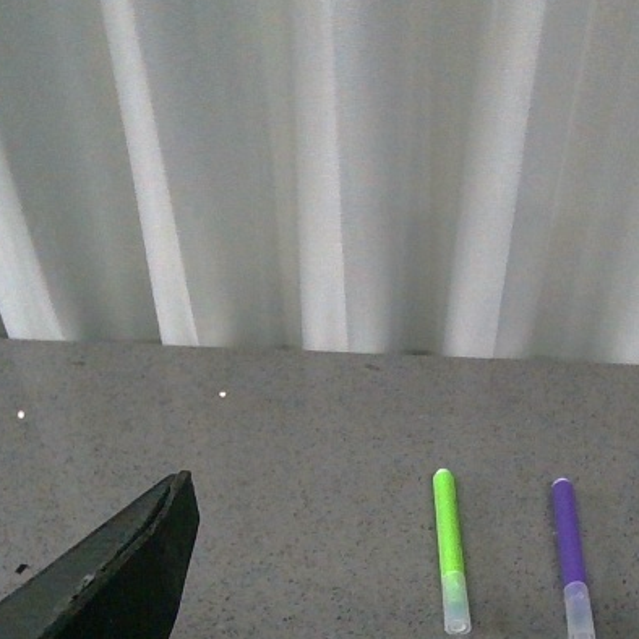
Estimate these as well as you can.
the purple pen offset from fingertips - right: 4 in, down: 10 in and forward: 9 in
